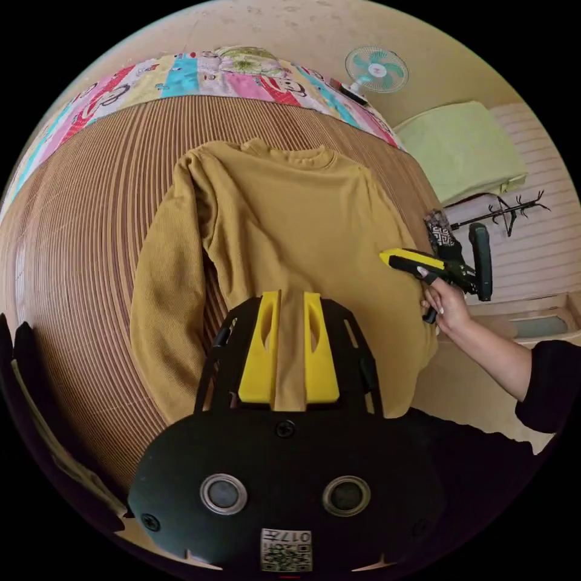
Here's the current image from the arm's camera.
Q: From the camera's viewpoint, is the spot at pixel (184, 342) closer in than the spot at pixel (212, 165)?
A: yes
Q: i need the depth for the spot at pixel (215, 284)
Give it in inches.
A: 9.8
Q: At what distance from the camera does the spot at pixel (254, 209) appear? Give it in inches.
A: 10.9
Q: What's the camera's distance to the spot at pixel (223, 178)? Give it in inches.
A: 9.4
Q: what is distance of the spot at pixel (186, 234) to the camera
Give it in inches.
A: 8.1
